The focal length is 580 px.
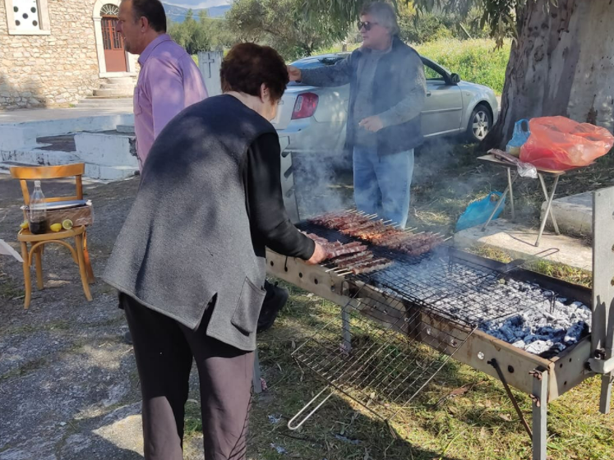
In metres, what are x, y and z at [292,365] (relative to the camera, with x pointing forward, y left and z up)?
(3.84, 0.10, -0.90)

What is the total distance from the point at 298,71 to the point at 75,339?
8.55 feet

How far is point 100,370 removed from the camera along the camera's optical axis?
3912mm

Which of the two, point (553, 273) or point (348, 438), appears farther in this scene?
point (553, 273)

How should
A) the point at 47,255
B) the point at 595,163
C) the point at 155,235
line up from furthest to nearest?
the point at 595,163 → the point at 47,255 → the point at 155,235

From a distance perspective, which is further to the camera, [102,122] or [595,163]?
[102,122]

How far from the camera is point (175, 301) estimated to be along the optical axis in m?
2.16

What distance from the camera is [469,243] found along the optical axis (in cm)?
551

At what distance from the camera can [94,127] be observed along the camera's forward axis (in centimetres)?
1453

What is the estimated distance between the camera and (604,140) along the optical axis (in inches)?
216

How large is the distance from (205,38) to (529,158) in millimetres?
37357

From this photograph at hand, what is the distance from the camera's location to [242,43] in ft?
8.19

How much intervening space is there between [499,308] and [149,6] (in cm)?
264

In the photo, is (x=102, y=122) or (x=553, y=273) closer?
(x=553, y=273)

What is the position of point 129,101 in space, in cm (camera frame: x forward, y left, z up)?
(2208, 666, 483)

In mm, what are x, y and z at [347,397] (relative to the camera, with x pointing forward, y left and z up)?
(3502, -245, -1015)

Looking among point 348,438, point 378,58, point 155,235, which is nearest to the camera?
point 155,235

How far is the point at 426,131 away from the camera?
9.11 m

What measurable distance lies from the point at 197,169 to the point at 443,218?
15.9ft

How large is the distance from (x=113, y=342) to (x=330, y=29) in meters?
4.03

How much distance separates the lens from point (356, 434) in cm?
313

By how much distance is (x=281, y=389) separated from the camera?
3.59 m

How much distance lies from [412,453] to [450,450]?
0.65ft
